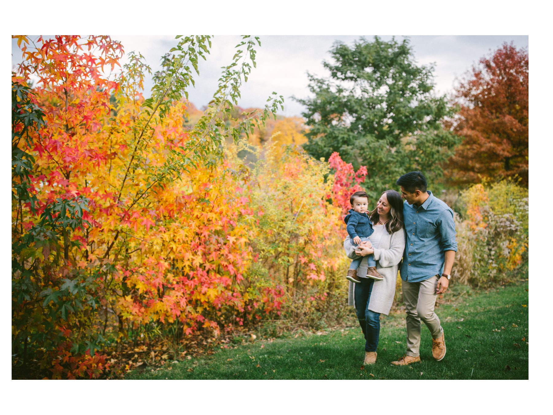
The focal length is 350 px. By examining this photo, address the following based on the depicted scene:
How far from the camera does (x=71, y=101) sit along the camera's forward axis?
3.19 m

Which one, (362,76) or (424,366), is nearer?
(424,366)

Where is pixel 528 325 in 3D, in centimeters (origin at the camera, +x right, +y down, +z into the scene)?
(275, 129, 390)

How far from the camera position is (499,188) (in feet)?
27.3

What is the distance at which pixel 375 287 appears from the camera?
9.76 ft

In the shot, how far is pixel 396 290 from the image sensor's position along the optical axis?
5.69m

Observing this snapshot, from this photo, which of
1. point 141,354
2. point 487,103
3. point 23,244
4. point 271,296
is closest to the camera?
point 23,244

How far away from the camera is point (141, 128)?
10.2 ft

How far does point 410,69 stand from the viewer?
10.2m

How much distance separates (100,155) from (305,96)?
847 cm

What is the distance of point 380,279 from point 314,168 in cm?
253

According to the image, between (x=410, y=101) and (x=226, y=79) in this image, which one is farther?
(x=410, y=101)

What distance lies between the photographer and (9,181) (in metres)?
2.91

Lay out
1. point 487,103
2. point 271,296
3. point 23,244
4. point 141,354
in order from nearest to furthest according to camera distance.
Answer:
point 23,244, point 141,354, point 271,296, point 487,103

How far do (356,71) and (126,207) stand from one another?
28.1ft

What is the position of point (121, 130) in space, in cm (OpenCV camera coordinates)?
(-139, -69, 313)

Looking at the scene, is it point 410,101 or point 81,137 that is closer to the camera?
point 81,137

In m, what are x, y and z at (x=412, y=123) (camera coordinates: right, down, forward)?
(4.05, -2.52, 10.59)

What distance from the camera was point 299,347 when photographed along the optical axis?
3.85 metres

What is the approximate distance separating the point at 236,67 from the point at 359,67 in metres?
7.92

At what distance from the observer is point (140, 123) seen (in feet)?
10.2

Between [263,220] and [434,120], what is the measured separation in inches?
341

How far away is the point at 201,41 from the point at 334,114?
25.7ft
